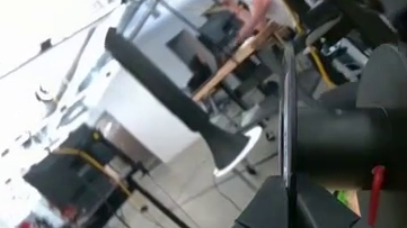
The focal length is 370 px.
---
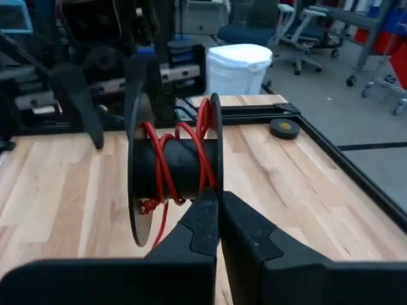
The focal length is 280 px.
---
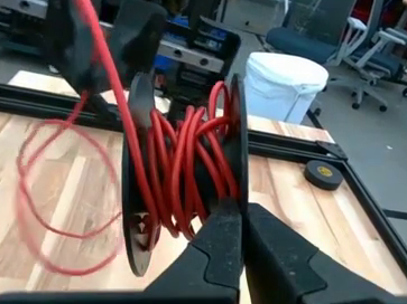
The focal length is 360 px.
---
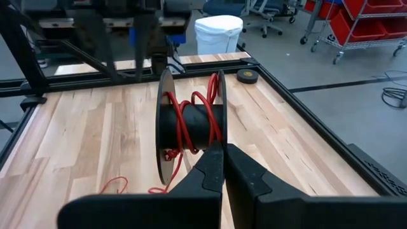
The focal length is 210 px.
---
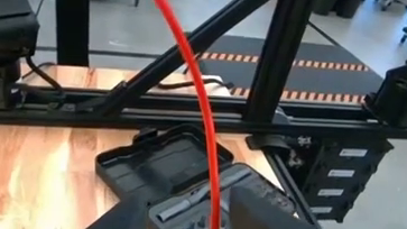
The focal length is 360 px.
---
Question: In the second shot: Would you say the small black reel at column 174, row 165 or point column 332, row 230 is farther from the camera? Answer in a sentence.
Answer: Point column 332, row 230, it's more distant.

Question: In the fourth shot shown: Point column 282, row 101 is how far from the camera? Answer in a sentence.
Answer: I'd say 65 centimetres.

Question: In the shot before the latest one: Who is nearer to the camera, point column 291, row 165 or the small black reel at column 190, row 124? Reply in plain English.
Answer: The small black reel at column 190, row 124, by the look of it.

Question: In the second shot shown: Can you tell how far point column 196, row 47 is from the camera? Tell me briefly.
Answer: Somewhere near 25 centimetres.

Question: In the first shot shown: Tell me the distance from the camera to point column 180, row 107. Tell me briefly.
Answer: Estimated at 211 centimetres.

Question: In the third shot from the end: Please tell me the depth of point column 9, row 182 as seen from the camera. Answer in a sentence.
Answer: It's roughly 52 centimetres from the lens.

